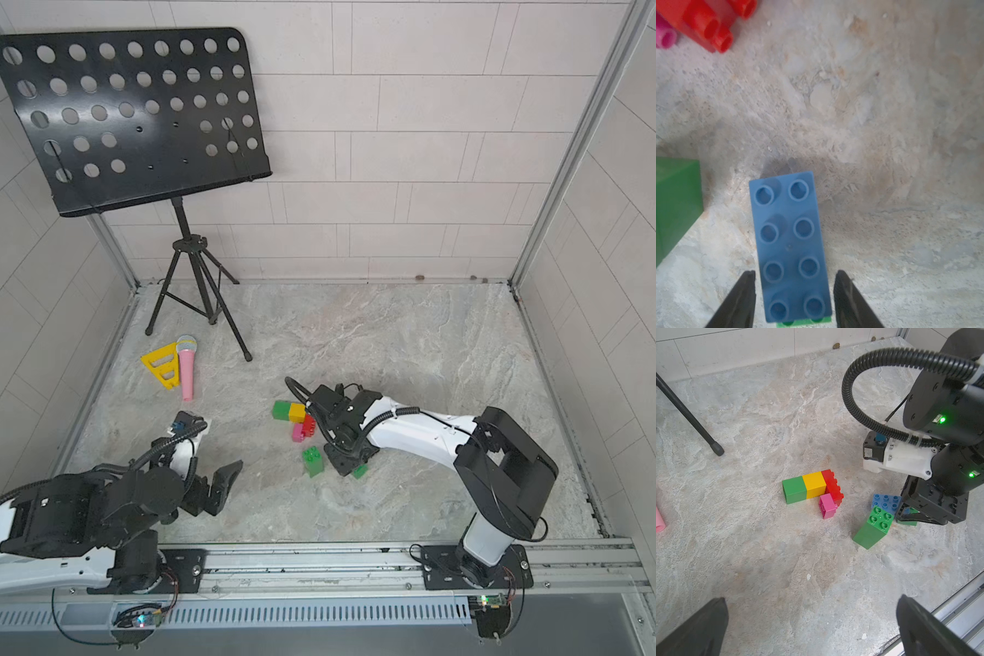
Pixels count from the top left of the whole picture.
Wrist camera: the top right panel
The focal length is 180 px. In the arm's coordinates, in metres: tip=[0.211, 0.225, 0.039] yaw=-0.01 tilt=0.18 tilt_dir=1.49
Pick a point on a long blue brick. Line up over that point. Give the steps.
Long blue brick: pixel (789, 244)
Going straight down, the gripper lands at: (794, 278)
Error right in the picture ≈ -0.002 m
Error up in the picture ≈ 0.023 m
Picture right, in the arm's axes = (cos(yaw), sin(yaw)) = (cos(-0.01), sin(-0.01)) = (1.000, -0.010)
Picture up, in the arm's axes = (-sin(yaw), cos(yaw)) = (0.010, 1.000)
Move = error right * picture right + error up * picture up = -0.002 * (1.000, -0.010) + 0.023 * (0.010, 1.000) = (-0.002, 0.023) m
New position = tip + move = (0.211, 0.225) + (-0.002, 0.023) = (0.209, 0.248) m
Length of the move = sqrt((-0.002)^2 + 0.023^2) = 0.023 m
Lined up before moving (within 0.02 m)? 0.023 >= 0.02, so no
